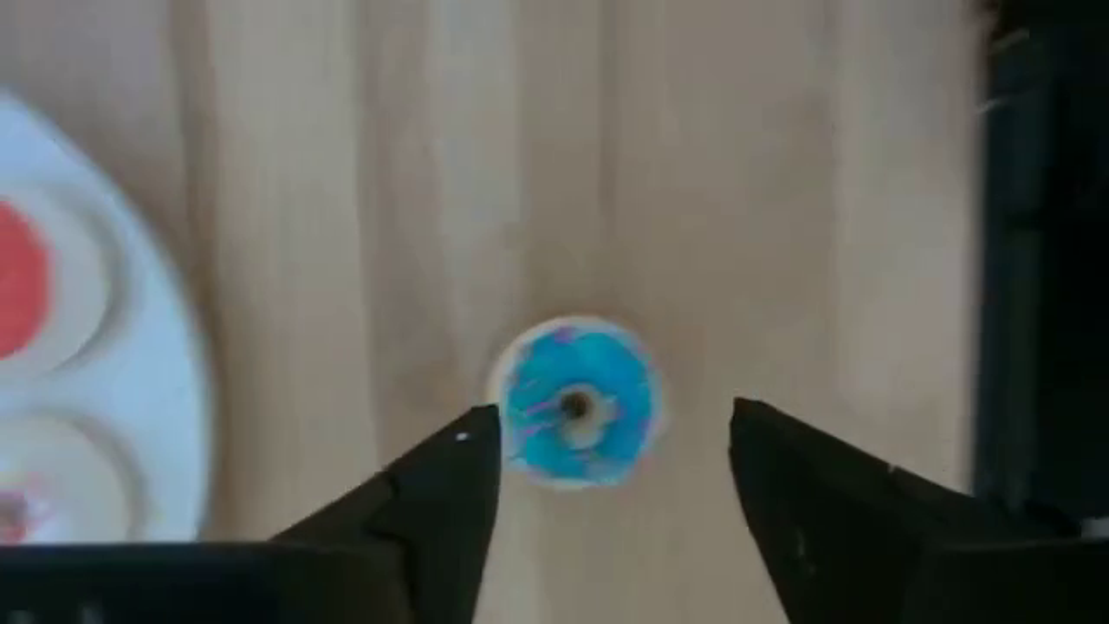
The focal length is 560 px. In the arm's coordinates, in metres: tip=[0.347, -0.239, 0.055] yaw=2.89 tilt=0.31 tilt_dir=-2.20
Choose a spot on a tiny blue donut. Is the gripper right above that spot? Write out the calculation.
Tiny blue donut: pixel (576, 392)
Going straight down, the gripper lands at: (576, 377)
Error right in the picture ~ 0.000 m
Error up in the picture ~ -0.005 m
Picture right, in the arm's axes = (cos(yaw), sin(yaw)) = (cos(2.89), sin(2.89)) = (-0.969, 0.249)
Picture up, in the arm's axes = (-sin(yaw), cos(yaw)) = (-0.249, -0.969)
Move = error right * picture right + error up * picture up = 0.000 * (-0.969, 0.249) + (-0.005) * (-0.249, -0.969) = (0.001, 0.005) m
New position = tip + move = (0.347, -0.239) + (0.001, 0.005) = (0.348, -0.234) m
Distance to move = sqrt(0.001**2 + 0.005**2) = 0.005 m
Lined up (within 0.02 m)? 0.005 < 0.02, so yes
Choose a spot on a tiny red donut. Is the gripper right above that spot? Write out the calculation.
Tiny red donut: pixel (25, 257)
Going straight down, the gripper lands at: (576, 377)
Error right in the picture ~ -0.143 m
Error up in the picture ~ 0.033 m
Picture right, in the arm's axes = (cos(yaw), sin(yaw)) = (cos(2.89), sin(2.89)) = (-0.969, 0.249)
Picture up, in the arm's axes = (-sin(yaw), cos(yaw)) = (-0.249, -0.969)
Move = error right * picture right + error up * picture up = -0.143 * (-0.969, 0.249) + 0.033 * (-0.249, -0.969) = (0.130, -0.068) m
New position = tip + move = (0.347, -0.239) + (0.130, -0.068) = (0.477, -0.307) m
Distance to move = sqrt(0.130**2 + (-0.068)**2) = 0.147 m
Lined up (within 0.02 m)? 0.147 >= 0.02, so no
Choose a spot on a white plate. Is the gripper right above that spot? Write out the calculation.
White plate: pixel (132, 383)
Going straight down, the gripper lands at: (576, 377)
Error right in the picture ~ -0.121 m
Error up in the picture ~ -0.001 m
Picture right, in the arm's axes = (cos(yaw), sin(yaw)) = (cos(2.89), sin(2.89)) = (-0.969, 0.249)
Picture up, in the arm's axes = (-sin(yaw), cos(yaw)) = (-0.249, -0.969)
Move = error right * picture right + error up * picture up = -0.121 * (-0.969, 0.249) + (-0.001) * (-0.249, -0.969) = (0.117, -0.029) m
New position = tip + move = (0.347, -0.239) + (0.117, -0.029) = (0.464, -0.268) m
Distance to move = sqrt(0.117**2 + (-0.029)**2) = 0.121 m
Lined up (within 0.02 m)? 0.121 >= 0.02, so no
